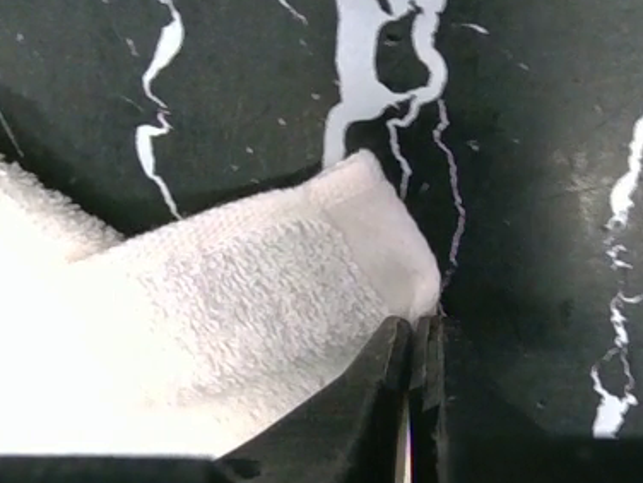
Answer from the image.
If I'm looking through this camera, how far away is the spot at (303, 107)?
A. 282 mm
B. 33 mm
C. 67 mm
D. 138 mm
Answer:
D. 138 mm
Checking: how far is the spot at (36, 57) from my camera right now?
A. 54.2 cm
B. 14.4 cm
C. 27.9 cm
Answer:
B. 14.4 cm
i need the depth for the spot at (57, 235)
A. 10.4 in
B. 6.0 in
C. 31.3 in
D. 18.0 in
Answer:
B. 6.0 in
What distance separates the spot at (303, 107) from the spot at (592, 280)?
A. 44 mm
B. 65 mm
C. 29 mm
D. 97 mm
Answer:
B. 65 mm
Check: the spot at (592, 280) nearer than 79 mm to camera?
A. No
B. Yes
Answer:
A. No
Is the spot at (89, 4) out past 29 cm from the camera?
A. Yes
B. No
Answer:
B. No
